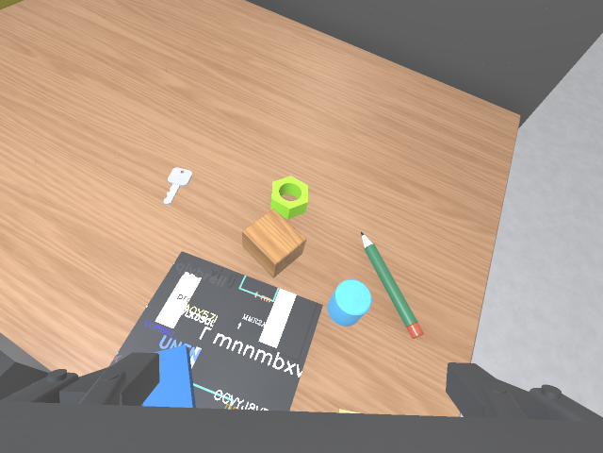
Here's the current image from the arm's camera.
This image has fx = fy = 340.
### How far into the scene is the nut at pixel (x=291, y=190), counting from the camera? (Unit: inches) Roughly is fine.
15 inches.

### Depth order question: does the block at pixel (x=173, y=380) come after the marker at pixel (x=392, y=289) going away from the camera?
No.

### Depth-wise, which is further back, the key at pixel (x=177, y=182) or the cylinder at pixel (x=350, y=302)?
That would be the key.

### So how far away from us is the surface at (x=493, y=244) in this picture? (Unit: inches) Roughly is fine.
The camera is 15 inches from the surface at (x=493, y=244).

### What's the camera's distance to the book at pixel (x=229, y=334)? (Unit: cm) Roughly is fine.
28 centimetres from the camera.

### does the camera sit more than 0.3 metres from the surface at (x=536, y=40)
Yes.

